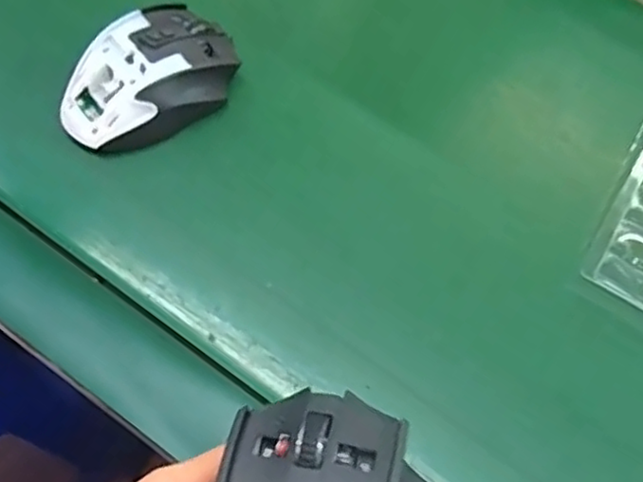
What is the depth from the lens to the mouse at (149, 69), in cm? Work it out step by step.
Edge pixels: (69, 77), (233, 77)
Actual size across the view ≈ 10.0 cm
Apparent size = 233 - 69 = 164 px
Focal length ≈ 660 px
Depth = focal length · actual size / apparent size = 660 · 10.0 / 164 = 40.2 cm
